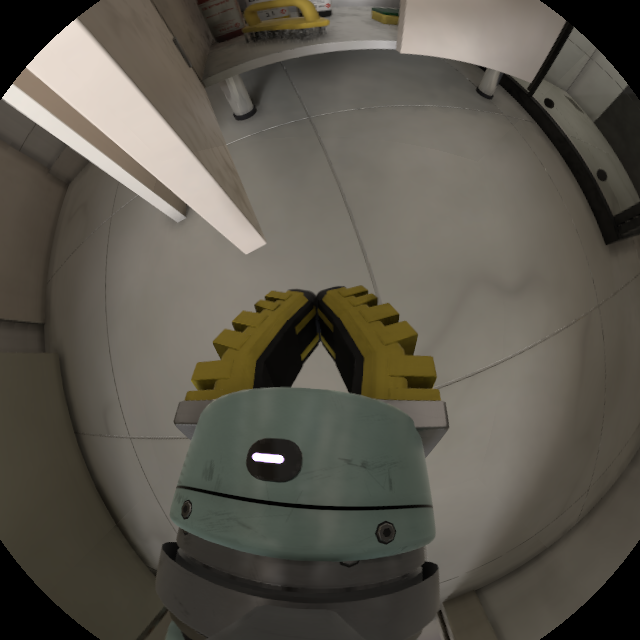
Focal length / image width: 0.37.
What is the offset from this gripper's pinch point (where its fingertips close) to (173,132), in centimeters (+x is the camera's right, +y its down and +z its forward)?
(-4.8, -6.5, -6.9)

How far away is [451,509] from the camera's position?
22.0 cm

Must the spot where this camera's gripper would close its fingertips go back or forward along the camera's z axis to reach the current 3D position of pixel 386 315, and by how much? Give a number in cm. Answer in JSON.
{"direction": "back", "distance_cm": 2.8}

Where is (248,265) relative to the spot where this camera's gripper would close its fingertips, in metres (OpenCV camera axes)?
(-0.088, -0.070, 0.158)

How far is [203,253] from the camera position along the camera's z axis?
285 millimetres

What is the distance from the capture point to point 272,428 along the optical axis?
0.038 m

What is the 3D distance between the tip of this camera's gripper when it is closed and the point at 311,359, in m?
0.147

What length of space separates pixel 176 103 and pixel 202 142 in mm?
27

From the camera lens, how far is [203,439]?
0.041 metres

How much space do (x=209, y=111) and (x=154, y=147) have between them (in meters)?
0.186

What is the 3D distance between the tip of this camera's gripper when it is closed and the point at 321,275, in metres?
0.157

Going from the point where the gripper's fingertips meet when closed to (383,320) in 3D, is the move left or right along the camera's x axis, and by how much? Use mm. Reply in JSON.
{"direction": "right", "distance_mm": 26}

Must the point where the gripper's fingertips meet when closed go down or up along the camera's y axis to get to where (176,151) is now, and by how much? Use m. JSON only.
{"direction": "up", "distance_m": 0.063}

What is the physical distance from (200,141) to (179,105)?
2.3cm

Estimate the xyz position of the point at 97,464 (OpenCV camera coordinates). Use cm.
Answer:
(-51.7, 33.6, 28.8)

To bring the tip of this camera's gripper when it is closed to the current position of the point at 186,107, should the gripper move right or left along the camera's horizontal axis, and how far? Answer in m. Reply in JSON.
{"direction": "left", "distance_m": 0.069}

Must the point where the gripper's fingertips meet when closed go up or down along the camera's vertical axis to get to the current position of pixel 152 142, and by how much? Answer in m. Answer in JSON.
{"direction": "up", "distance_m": 0.062}

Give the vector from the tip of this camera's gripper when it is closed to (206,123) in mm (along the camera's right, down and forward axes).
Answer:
(-79, -141, -8)

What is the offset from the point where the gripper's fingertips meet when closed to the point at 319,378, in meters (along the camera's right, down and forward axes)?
(0.000, 0.063, 0.138)

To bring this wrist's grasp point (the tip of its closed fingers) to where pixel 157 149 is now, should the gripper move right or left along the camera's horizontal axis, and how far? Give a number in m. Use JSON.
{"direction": "left", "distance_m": 0.056}
